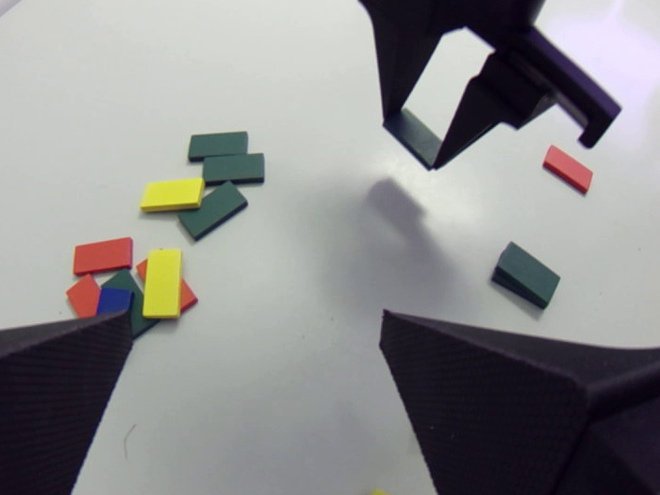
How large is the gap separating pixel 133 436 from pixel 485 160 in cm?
29.2

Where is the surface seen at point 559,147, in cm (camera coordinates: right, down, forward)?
(18.9, -7.5, 30.0)

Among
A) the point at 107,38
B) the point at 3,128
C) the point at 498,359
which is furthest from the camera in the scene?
the point at 107,38

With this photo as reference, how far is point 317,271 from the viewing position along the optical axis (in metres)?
0.252

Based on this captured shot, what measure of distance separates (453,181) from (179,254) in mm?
186

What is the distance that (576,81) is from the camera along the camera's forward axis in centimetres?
14.7

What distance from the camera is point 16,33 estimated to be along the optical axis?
1.240 feet

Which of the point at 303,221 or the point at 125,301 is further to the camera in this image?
the point at 303,221

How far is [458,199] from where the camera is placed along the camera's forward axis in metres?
0.276

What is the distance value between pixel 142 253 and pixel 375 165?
16.6cm

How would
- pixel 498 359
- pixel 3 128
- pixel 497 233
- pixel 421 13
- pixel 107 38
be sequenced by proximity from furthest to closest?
pixel 107 38
pixel 3 128
pixel 497 233
pixel 421 13
pixel 498 359

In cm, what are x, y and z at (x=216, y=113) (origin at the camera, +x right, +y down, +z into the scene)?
(-8.6, -10.3, 30.6)

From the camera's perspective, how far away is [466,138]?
0.665ft

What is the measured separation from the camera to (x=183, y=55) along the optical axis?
33.8 centimetres

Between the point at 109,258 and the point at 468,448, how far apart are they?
9.40 inches

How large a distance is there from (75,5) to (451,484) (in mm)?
582

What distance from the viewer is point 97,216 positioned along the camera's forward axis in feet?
0.866

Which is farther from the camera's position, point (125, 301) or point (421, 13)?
point (125, 301)

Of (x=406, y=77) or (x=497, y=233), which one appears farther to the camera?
(x=497, y=233)

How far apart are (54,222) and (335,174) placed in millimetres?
206

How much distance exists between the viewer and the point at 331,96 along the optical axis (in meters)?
0.314

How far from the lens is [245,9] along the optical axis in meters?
0.370

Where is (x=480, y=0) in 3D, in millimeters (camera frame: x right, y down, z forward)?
(58, -86, 127)
